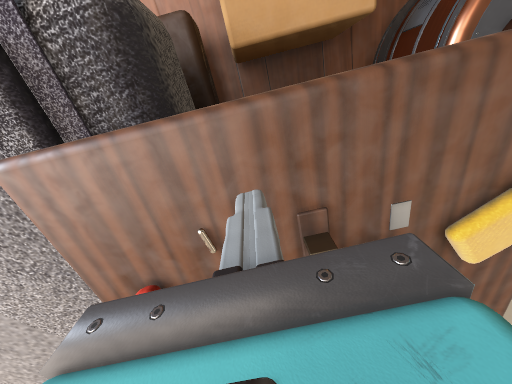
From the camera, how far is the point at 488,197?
0.34m

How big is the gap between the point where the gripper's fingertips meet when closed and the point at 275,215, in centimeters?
18.8

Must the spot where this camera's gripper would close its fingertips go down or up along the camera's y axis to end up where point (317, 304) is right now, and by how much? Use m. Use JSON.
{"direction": "down", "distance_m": 0.020}

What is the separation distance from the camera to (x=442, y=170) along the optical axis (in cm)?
31.4

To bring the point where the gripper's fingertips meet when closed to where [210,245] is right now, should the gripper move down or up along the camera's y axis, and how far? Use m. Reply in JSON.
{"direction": "down", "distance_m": 0.083}

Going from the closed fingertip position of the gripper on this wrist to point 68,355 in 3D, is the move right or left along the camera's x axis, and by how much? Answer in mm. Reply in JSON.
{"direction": "left", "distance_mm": 49}

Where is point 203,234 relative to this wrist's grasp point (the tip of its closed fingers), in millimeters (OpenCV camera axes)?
(-84, 62, 178)

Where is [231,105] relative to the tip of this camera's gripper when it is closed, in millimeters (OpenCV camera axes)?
(-29, -122, 111)

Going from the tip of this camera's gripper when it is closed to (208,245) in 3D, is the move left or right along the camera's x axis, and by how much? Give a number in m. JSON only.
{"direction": "left", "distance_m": 0.078}

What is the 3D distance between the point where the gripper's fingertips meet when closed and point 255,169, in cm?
15.1

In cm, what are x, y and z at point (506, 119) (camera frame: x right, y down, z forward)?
(35.7, -10.3, 28.4)

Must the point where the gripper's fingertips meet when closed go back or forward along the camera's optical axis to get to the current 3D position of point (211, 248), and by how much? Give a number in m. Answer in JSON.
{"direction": "forward", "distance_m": 0.191}

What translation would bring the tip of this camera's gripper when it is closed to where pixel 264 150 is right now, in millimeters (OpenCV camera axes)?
(15, -68, 133)

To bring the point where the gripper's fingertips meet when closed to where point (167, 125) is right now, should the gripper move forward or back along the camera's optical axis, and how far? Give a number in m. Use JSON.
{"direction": "forward", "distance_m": 0.114}

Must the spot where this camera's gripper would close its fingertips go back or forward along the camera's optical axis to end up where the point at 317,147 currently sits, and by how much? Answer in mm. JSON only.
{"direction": "forward", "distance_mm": 135}

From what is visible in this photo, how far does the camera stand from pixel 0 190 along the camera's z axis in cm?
41.6

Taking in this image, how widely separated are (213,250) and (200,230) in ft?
0.15

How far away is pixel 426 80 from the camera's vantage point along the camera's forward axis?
0.26 m
